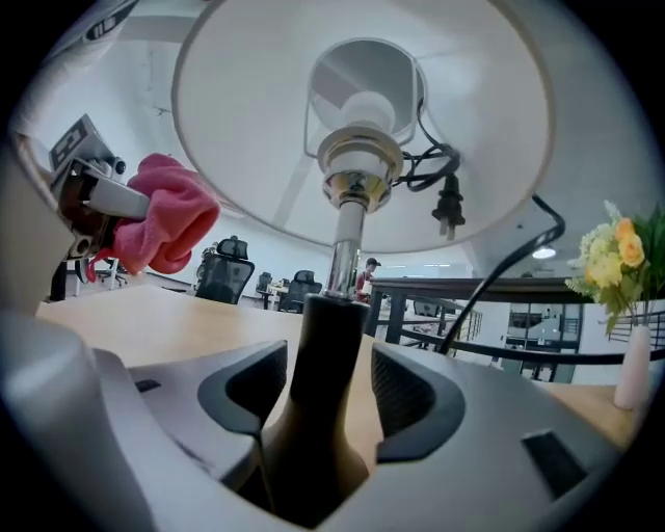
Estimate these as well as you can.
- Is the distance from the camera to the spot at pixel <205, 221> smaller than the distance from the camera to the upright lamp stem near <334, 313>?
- No
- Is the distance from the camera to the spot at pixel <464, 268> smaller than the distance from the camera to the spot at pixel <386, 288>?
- No
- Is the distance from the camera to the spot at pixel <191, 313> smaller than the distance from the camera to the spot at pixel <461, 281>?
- Yes
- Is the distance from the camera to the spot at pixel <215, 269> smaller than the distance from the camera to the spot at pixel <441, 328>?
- Yes
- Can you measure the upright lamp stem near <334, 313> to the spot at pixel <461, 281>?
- Around 62.4 cm, point to point.
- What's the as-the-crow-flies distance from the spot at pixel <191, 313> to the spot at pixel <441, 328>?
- Just about 204.5 cm.
